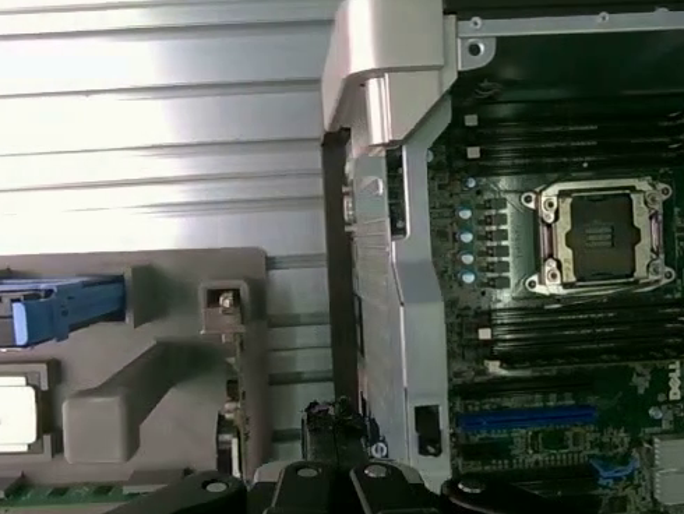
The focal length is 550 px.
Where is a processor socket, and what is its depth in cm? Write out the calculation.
Location: (600, 225)
Edge pixels: (540, 239), (662, 234)
Span in the image = √((662 - 540)² + (239 - 234)²) = 122 px
Actual span ≈ 8.3 cm
Distance = focal length × actual span / span in the image = 550 × 8.3 / 122 = 37.4 cm
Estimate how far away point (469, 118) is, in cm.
34.0
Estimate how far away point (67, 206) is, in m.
0.373
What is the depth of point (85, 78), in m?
0.369
